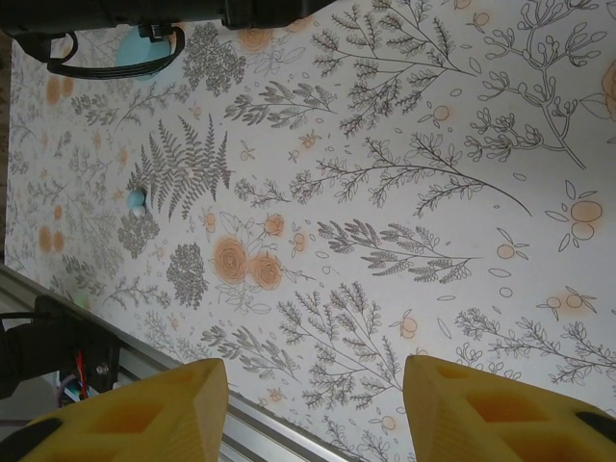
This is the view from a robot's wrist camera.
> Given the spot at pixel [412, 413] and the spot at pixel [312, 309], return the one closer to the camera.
Looks like the spot at pixel [412, 413].
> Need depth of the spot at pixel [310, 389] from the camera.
Roughly 28.4 centimetres from the viewpoint.
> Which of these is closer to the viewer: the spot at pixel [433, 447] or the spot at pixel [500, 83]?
The spot at pixel [433, 447] is closer.
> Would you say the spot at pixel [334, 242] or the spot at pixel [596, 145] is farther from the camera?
the spot at pixel [334, 242]
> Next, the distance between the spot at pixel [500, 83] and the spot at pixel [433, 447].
20.1 centimetres or so.
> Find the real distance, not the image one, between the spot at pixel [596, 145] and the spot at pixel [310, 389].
23.8 centimetres
